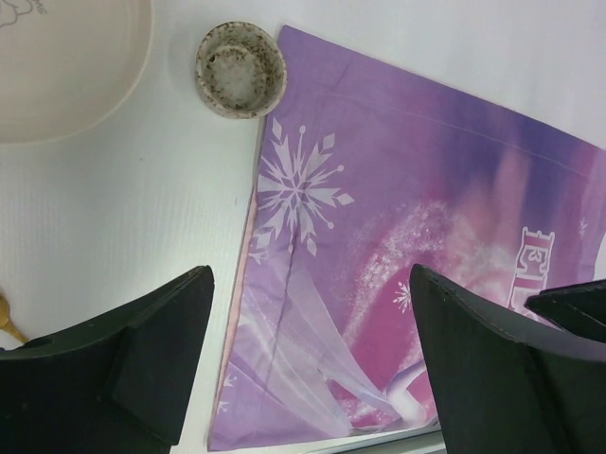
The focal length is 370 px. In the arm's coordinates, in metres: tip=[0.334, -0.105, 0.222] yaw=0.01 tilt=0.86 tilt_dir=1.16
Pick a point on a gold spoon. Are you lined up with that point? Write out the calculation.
Gold spoon: pixel (7, 325)
Spot straight below the gripper: (215, 228)
Error right in the picture ≈ -0.161 m
Error up in the picture ≈ -0.068 m
Picture right, in the arm's axes = (cos(yaw), sin(yaw)) = (cos(0.01), sin(0.01)) = (1.000, 0.010)
Picture up, in the arm's axes = (-sin(yaw), cos(yaw)) = (-0.010, 1.000)
Move = error right × picture right + error up × picture up = -0.161 × (1.000, 0.010) + (-0.068) × (-0.010, 1.000) = (-0.160, -0.070) m
Target = tip + move = (0.334, -0.105) + (-0.160, -0.070) = (0.174, -0.175) m
Distance to move = √((-0.160)² + (-0.070)²) = 0.175 m
Lined up (within 0.02 m)? 0.175 ≥ 0.02, so no
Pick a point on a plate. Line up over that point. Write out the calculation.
Plate: pixel (74, 54)
Spot straight below the gripper: (215, 228)
Error right in the picture ≈ -0.102 m
Error up in the picture ≈ 0.136 m
Picture right, in the arm's axes = (cos(yaw), sin(yaw)) = (cos(0.01), sin(0.01)) = (1.000, 0.010)
Picture up, in the arm's axes = (-sin(yaw), cos(yaw)) = (-0.010, 1.000)
Move = error right × picture right + error up × picture up = -0.102 × (1.000, 0.010) + 0.136 × (-0.010, 1.000) = (-0.103, 0.135) m
Target = tip + move = (0.334, -0.105) + (-0.103, 0.135) = (0.231, 0.030) m
Distance to move = √((-0.103)² + 0.135²) = 0.170 m
Lined up to begin with (within 0.02 m)? 0.170 ≥ 0.02, so no
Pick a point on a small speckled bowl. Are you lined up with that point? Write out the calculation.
Small speckled bowl: pixel (240, 65)
Spot straight below the gripper: (215, 228)
Error right in the picture ≈ 0.024 m
Error up in the picture ≈ 0.143 m
Picture right, in the arm's axes = (cos(yaw), sin(yaw)) = (cos(0.01), sin(0.01)) = (1.000, 0.010)
Picture up, in the arm's axes = (-sin(yaw), cos(yaw)) = (-0.010, 1.000)
Move = error right × picture right + error up × picture up = 0.024 × (1.000, 0.010) + 0.143 × (-0.010, 1.000) = (0.023, 0.143) m
Target = tip + move = (0.334, -0.105) + (0.023, 0.143) = (0.357, 0.038) m
Distance to move = √(0.023² + 0.143²) = 0.145 m
Lined up (within 0.02 m)? 0.145 ≥ 0.02, so no
